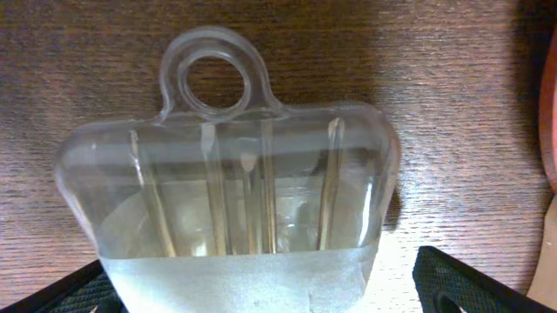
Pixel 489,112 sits 0.088 meters from the camera.
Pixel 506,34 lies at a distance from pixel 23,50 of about 0.131 meters.
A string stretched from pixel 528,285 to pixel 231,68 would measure 0.157 meters.
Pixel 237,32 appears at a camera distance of 0.074 meters.
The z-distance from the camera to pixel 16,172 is 0.088 meters.
